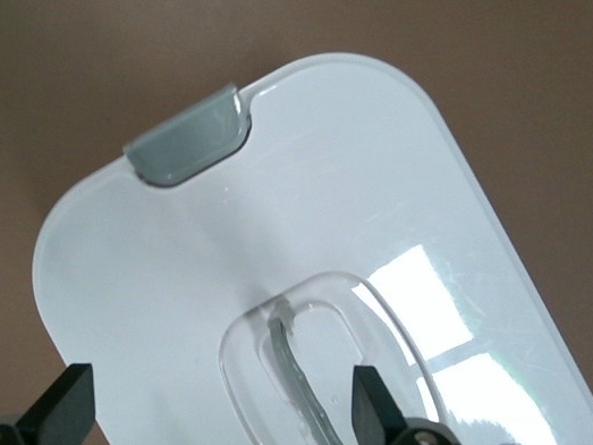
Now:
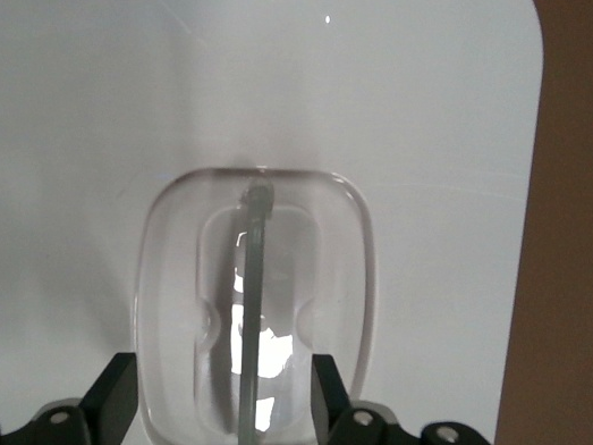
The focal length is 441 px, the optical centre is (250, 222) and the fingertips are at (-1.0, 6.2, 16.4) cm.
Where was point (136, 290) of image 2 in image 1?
[242, 417]
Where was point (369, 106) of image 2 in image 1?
[322, 213]
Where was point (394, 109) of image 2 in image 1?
[340, 205]
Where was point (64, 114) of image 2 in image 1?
[136, 332]
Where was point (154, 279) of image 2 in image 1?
[250, 404]
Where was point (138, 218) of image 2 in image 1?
[216, 371]
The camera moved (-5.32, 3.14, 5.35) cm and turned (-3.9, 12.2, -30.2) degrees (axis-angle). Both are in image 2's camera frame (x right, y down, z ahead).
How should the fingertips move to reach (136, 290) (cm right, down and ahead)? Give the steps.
Same point in image 1: (242, 417)
Lens distortion: small
With the camera's turn undone = (242, 417) rotated by (3.9, -12.2, 30.2) degrees = (59, 337)
Parallax in x = 59 − 136 = -77 px
Pixels from centre = 59 − 250 = -191 px
Depth = (focal length × move right − pixels from centre × move ahead) ÷ parallax = (441 × (-5.32) − (-191) × 5.35) ÷ (-77) = (-2346.12 − (-1021.85)) ÷ (-77) = -1324.27 ÷ (-77) = 17.2 cm
Right of the camera = (x − centre x) × depth ÷ focal length = (136 − 250) × 17.2 ÷ 441 = -4.4 cm
Down from the camera = (y − centre y) × depth ÷ focal length = (290 − 222) × 17.2 ÷ 441 = 2.7 cm
From the fingertips = (right, down, depth) − fingertips = (-4.4, 2.7, 17.2) − (-1.0, 6.2, 16.4) = (-3.4, -3.5, 0.8) cm
Between the fingers? no
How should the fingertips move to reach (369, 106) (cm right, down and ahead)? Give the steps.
Same point in image 1: (322, 213)
Lens distortion: small
With the camera's turn undone = (322, 213) rotated by (3.9, -12.2, 30.2) degrees = (234, 197)
Parallax in x = 234 − 369 = -135 px
Pixels from centre = 234 − 250 = -16 px
Depth = (focal length × move right − pixels from centre × move ahead) ÷ parallax = (441 × (-5.32) − (-16) × 5.35) ÷ (-135) = (-2346.12 − (-85.6)) ÷ (-135) = -2260.52 ÷ (-135) = 16.7 cm
Right of the camera = (x − centre x) × depth ÷ focal length = (369 − 250) × 16.7 ÷ 441 = 4.5 cm
Down from the camera = (y − centre y) × depth ÷ focal length = (106 − 222) × 16.7 ÷ 441 = -4.4 cm
From the fingertips = (right, down, depth) − fingertips = (4.5, -4.4, 16.7) − (-1.0, 6.2, 16.4) = (5.5, -10.6, 0.3) cm
Between the fingers? no
